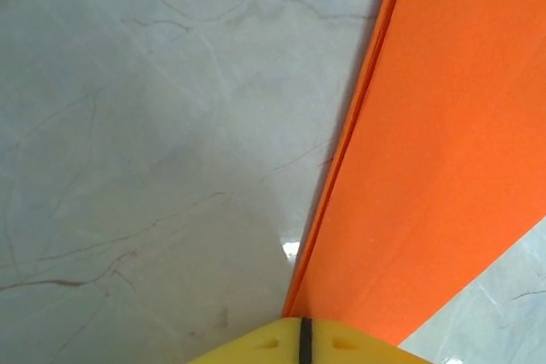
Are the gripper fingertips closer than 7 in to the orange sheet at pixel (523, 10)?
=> yes
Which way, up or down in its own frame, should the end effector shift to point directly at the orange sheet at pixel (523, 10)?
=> up
